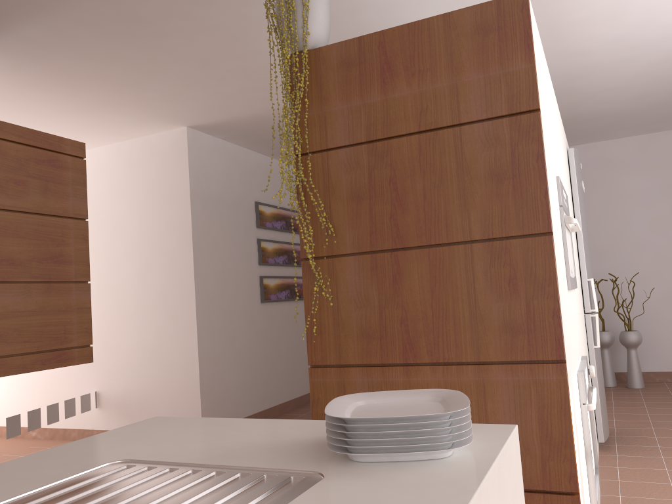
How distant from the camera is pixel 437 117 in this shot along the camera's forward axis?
6.58 feet

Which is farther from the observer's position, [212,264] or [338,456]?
[212,264]

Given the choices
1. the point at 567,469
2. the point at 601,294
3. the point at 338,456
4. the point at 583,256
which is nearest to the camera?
the point at 338,456

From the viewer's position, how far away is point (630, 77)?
423 cm

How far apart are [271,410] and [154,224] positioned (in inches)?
78.4

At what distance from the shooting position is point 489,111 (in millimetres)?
1931

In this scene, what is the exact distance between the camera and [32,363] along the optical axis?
2787 mm

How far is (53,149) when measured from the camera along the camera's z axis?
3017mm

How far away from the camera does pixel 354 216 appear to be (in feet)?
6.95

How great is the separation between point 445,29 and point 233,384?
3.64 metres

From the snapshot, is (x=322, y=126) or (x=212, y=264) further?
(x=212, y=264)

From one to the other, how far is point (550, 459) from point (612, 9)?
8.26 feet

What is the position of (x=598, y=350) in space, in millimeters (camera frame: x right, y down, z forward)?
(1659, 625, 3682)

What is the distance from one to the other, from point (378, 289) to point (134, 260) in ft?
10.8

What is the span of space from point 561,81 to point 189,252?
3.07 metres

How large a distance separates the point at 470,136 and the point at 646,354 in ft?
16.2

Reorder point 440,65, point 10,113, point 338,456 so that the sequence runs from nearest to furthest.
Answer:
1. point 338,456
2. point 440,65
3. point 10,113

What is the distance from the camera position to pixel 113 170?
16.2 feet

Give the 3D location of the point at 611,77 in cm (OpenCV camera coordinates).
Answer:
(199, -126, 421)

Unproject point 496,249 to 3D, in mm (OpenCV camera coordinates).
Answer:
(525, -10, 1903)

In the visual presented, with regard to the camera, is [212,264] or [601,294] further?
[601,294]

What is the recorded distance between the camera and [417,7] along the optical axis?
298 centimetres

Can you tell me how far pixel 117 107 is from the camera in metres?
4.10
